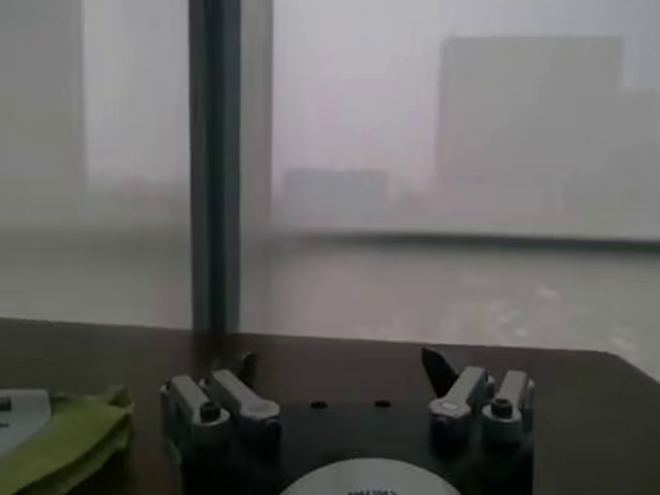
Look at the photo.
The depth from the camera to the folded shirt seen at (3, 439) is 32.1 cm.
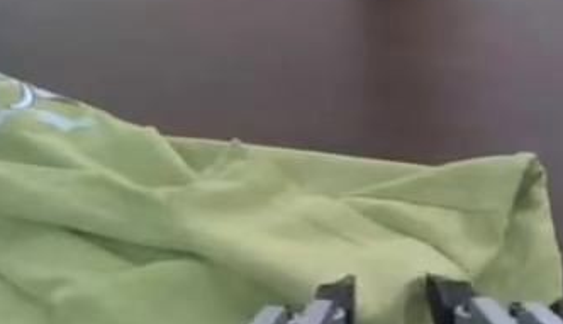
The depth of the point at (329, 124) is 38.4 cm.
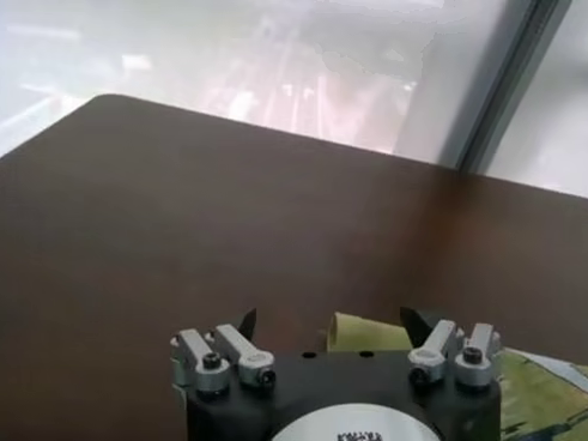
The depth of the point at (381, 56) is 59.6 cm.
